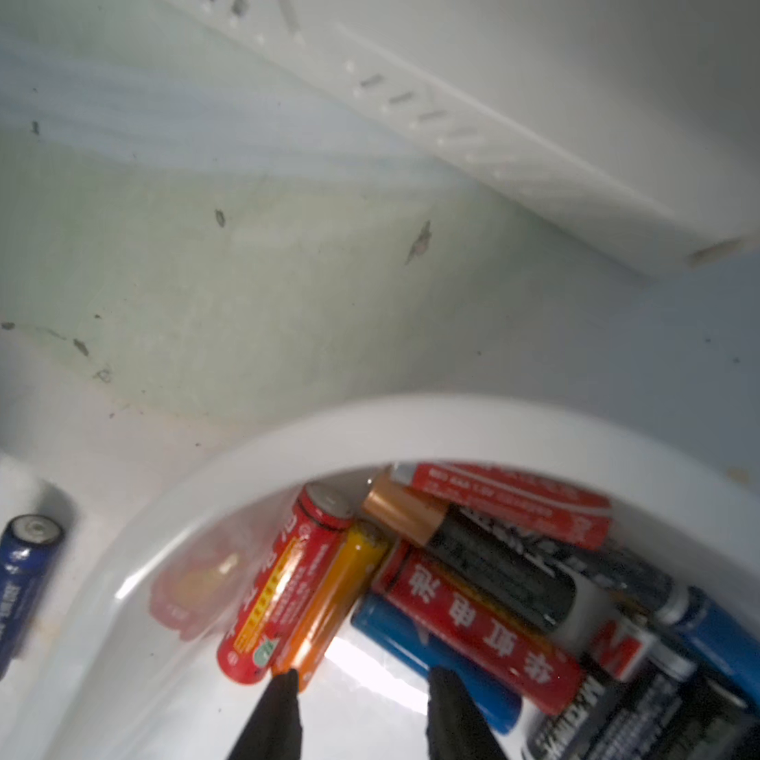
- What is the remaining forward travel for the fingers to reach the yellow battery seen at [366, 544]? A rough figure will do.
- 2 centimeters
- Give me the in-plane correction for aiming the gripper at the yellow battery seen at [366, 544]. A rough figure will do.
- right: 0 centimeters and up: 2 centimeters
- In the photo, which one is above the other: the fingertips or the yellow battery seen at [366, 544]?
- the yellow battery seen at [366, 544]
